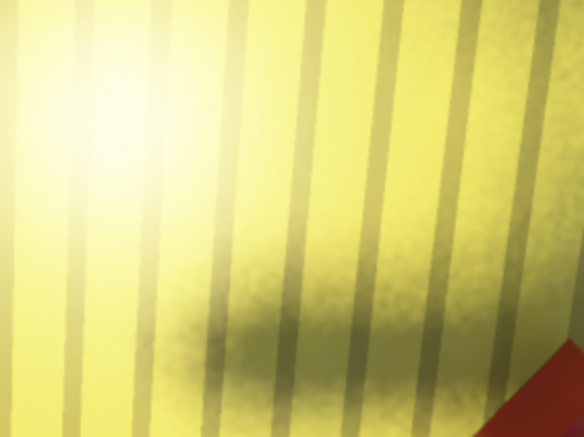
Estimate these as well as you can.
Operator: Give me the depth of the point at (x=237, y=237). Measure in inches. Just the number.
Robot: 8.0
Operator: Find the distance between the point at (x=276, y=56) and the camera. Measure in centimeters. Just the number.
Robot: 19.5
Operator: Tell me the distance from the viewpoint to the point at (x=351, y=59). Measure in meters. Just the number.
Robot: 0.195
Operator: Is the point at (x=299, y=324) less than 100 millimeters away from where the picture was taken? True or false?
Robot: false
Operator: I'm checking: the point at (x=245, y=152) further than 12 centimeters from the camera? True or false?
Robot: true
